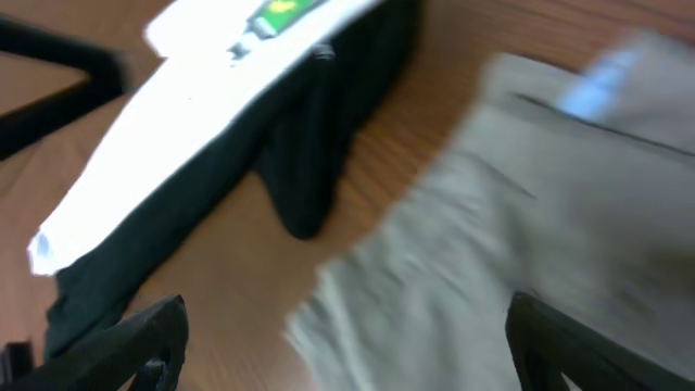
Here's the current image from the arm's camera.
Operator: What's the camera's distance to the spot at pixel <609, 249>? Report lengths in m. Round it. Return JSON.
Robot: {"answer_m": 0.18}
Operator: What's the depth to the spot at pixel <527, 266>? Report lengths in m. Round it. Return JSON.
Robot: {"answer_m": 0.20}
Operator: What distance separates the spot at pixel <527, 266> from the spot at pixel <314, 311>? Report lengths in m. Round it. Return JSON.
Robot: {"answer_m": 0.14}
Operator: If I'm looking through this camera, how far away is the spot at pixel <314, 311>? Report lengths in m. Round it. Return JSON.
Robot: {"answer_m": 0.25}
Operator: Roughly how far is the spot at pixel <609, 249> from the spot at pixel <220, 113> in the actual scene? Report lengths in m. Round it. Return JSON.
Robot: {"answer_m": 0.34}
